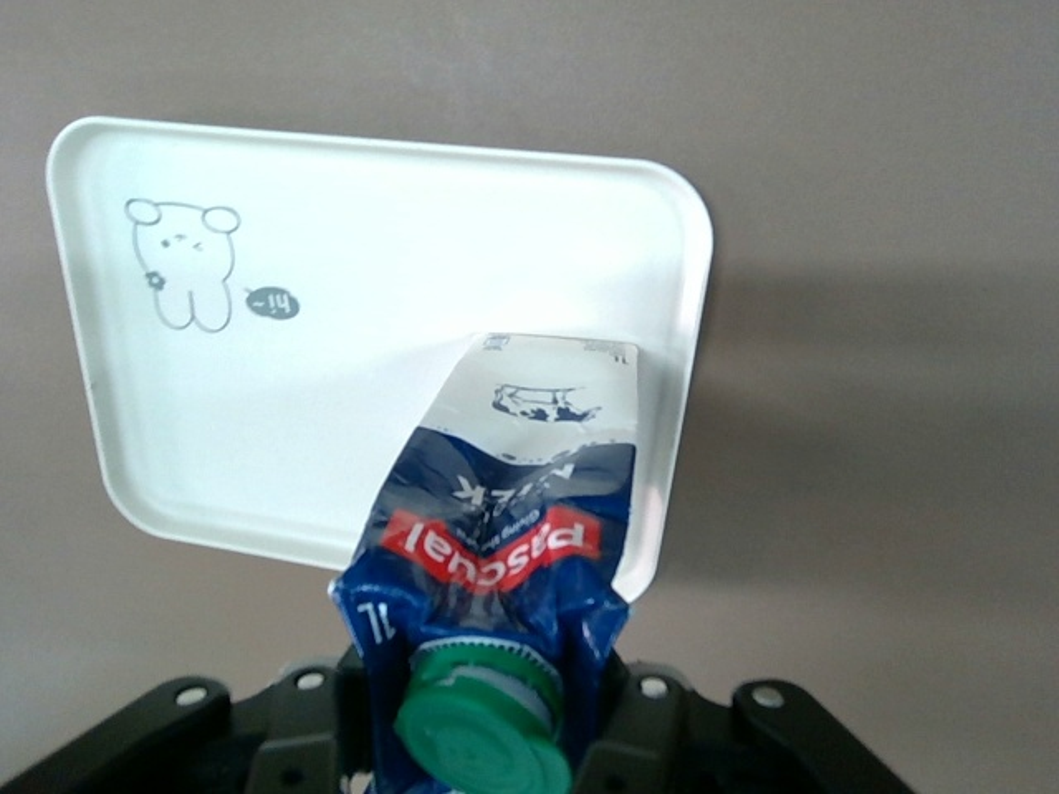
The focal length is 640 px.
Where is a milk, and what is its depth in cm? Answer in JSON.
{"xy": [497, 538], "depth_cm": 13.8}
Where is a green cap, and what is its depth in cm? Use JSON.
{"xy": [482, 730], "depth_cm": 10.7}
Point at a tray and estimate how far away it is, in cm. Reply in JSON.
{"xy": [331, 348], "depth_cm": 31.5}
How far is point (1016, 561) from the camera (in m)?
0.297
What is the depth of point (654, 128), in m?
0.261
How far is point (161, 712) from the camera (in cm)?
10.6
